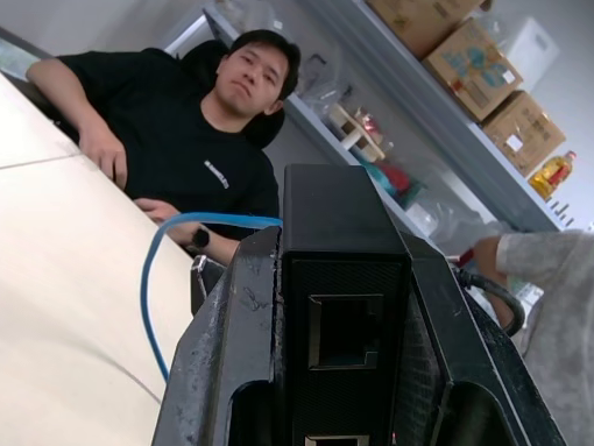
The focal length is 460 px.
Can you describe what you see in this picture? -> Seen at a tilt, a man in a black T-shirt sits in a chair beside a pale surface, with a black device and a blue cable in front, shelves of boxes behind, and part of another person at the right.
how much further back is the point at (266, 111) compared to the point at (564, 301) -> 149 mm
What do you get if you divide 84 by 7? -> 84 divided by 7 is 12.
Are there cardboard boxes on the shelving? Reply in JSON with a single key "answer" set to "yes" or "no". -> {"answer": "yes"}
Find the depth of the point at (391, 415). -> 78 mm
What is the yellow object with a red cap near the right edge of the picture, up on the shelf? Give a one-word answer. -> Bottle
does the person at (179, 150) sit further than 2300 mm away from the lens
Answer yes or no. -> no
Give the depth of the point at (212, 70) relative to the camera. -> 1100 mm
